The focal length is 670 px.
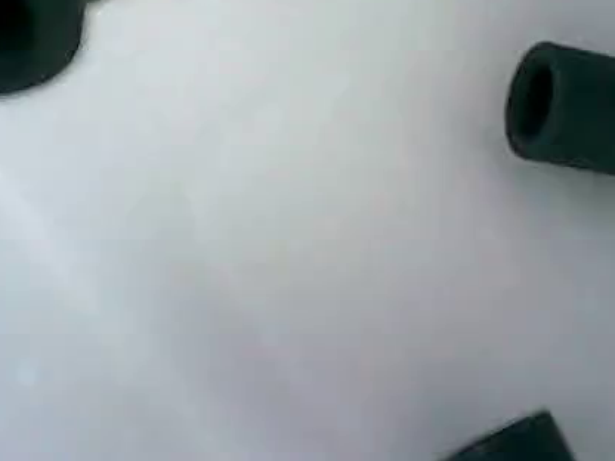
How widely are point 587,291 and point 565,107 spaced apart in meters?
0.036

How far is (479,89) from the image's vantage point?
0.120 meters

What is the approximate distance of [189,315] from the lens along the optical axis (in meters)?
0.100

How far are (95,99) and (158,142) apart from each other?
0.44 inches

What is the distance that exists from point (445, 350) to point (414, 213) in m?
0.023

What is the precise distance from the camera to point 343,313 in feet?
0.350

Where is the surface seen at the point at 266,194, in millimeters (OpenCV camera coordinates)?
(-6, -6, 105)

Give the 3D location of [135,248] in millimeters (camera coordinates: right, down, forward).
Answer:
(-25, 3, 98)

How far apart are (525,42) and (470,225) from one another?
0.124ft

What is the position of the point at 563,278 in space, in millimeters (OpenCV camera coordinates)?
(45, 8, 120)

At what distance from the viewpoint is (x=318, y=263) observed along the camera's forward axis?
0.350ft

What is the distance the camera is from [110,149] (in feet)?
0.325

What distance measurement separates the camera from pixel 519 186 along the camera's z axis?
0.120 meters

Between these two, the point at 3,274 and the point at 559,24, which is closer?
the point at 3,274

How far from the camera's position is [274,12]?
110mm

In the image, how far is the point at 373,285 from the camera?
0.109 metres

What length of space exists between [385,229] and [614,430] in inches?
2.10

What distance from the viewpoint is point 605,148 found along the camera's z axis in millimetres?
107

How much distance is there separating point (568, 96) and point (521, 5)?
0.101 feet
